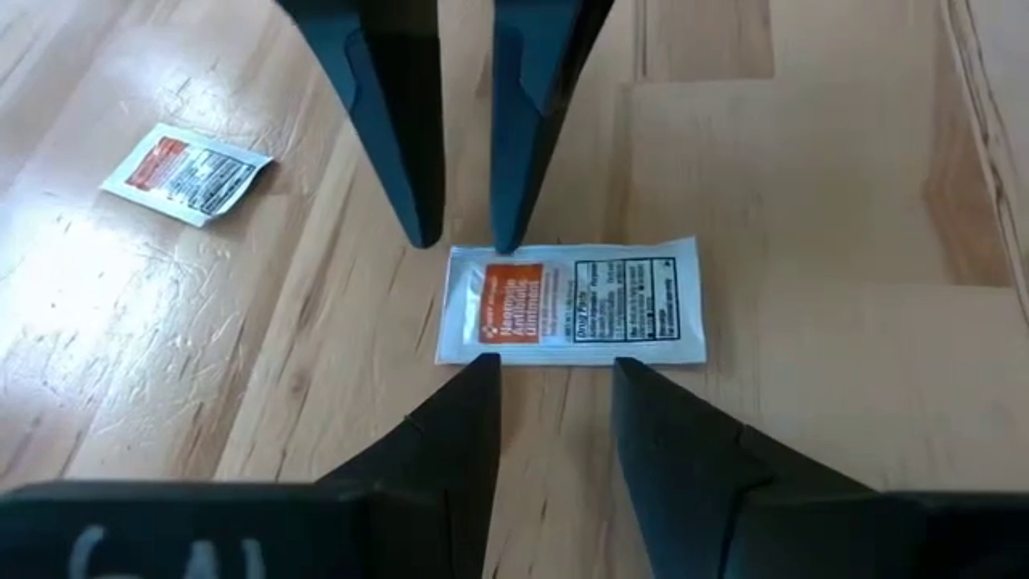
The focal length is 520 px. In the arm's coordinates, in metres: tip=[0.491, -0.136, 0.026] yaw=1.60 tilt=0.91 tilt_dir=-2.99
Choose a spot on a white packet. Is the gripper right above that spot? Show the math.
White packet: pixel (555, 304)
Going straight down, the gripper lands at: (571, 406)
Gap right in the picture ≈ -0.002 m
Gap up in the picture ≈ 0.025 m
Picture right, in the arm's axes = (cos(yaw), sin(yaw)) = (cos(1.60), sin(1.60)) = (-0.029, 1.000)
Picture up, in the arm's axes = (-sin(yaw), cos(yaw)) = (-1.000, -0.029)
Move = gap right × picture right + gap up × picture up = -0.002 × (-0.029, 1.000) + 0.025 × (-1.000, -0.029) = (-0.025, -0.003) m
Goal = tip + move = (0.491, -0.136) + (-0.025, -0.003) = (0.466, -0.139) m
Length of the move = √((-0.025)² + (-0.003)²) = 0.025 m
Lined up (within 0.02 m)? 0.025 ≥ 0.02, so no
